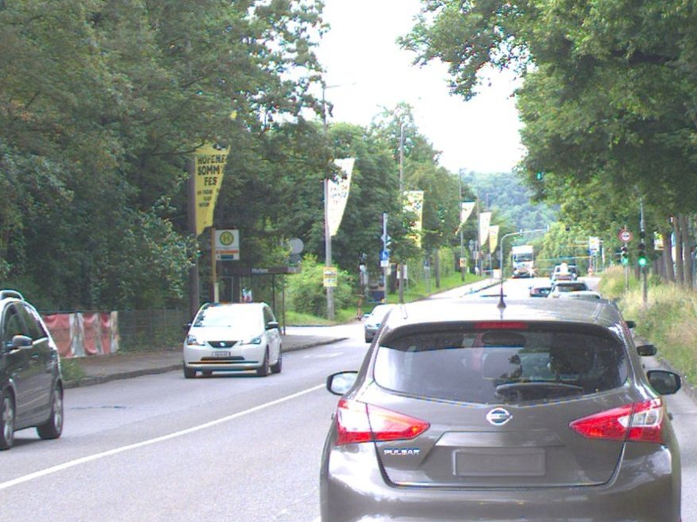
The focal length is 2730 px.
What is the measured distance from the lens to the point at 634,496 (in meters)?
12.4

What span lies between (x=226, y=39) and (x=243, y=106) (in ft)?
15.2

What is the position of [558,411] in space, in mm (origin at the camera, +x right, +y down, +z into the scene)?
(968, 691, 12498)

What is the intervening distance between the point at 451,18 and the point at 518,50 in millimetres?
2017

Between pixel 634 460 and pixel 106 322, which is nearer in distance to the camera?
pixel 634 460

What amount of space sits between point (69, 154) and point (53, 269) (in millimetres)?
11161

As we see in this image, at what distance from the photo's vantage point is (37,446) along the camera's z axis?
90.5 feet

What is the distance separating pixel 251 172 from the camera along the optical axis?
263 ft

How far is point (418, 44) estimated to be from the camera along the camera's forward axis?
51.9 m

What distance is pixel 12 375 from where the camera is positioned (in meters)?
27.4

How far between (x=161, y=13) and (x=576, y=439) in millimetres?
48357

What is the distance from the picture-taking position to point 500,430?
12455 mm

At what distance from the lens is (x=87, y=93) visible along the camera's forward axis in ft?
167

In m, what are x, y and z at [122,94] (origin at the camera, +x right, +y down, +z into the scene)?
(-4.26, -3.14, 52.06)

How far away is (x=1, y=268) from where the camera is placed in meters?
50.7

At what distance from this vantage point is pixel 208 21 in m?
69.6

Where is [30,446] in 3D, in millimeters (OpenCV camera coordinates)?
(-3203, 1856, 27667)

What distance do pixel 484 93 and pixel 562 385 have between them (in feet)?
125

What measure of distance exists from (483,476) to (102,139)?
40467mm
